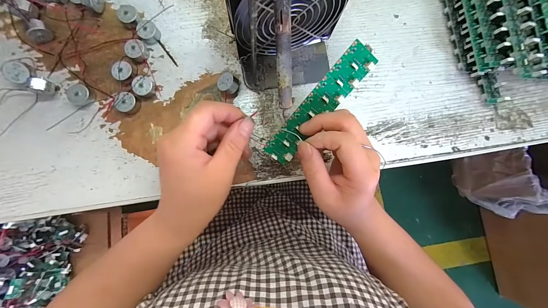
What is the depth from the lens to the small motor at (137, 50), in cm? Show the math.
Edge pixels: (124, 51), (148, 51)
Physical size across the view ~ 2.9 cm
Apparent size = 148 - 124 = 24 px
Focal length ~ 230 px
Distance from the camera = focal length * physical size / apparent size = 230 * 2.9 / 24 = 27.8 cm
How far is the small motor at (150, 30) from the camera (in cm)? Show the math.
Edge pixels: (139, 22), (156, 42)
Physical size across the view ~ 3.3 cm
Apparent size = sqrt((156 - 139)**2 + (42 - 22)**2) = 26 px
Distance from the camera = focal length * physical size / apparent size = 230 * 3.3 / 26 = 29.2 cm
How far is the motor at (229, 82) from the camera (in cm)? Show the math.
Edge pixels: (219, 77), (237, 90)
Physical size across the view ~ 2.8 cm
Apparent size = sqrt((237 - 219)**2 + (90 - 77)**2) = 22 px
Distance from the camera = focal length * physical size / apparent size = 230 * 2.8 / 22 = 29.3 cm
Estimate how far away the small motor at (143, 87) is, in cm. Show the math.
Edge pixels: (131, 86), (154, 86)
Physical size across the view ~ 2.8 cm
Apparent size = 154 - 131 = 23 px
Distance from the camera = focal length * physical size / apparent size = 230 * 2.8 / 23 = 28.0 cm
